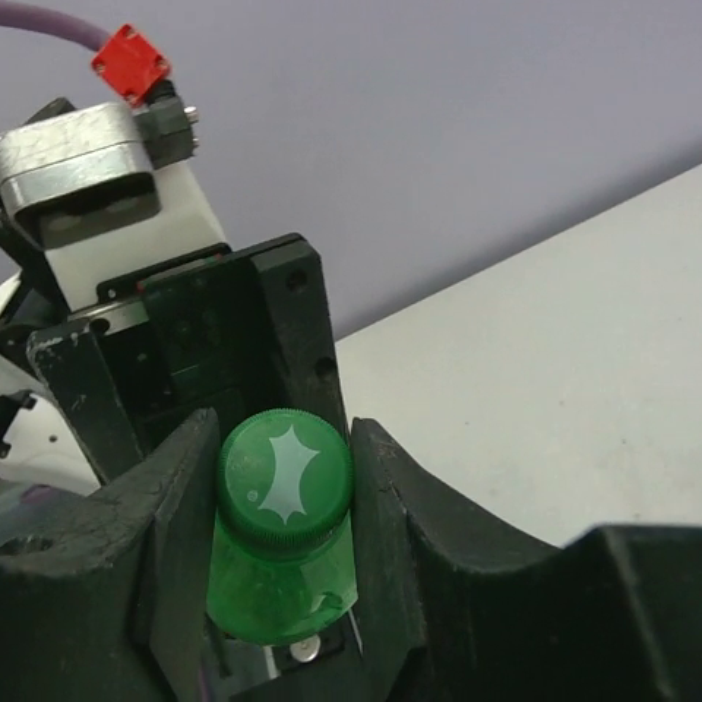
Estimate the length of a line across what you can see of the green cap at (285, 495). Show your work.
Physical size: about 2.8 cm
Edges: (285, 410), (285, 550)
Size in the image = 550 - 410 = 140 px
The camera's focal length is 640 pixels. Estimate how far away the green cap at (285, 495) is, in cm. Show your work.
Depth = focal length * physical size / size in the image = 640 * 2.8 / 140 = 12.8 cm
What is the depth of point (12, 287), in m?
0.387
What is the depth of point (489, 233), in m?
0.793
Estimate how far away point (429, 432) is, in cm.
69.6
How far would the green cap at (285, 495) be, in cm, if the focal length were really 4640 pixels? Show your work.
Depth = focal length * physical size / size in the image = 4640 * 2.8 / 140 = 92.8 cm
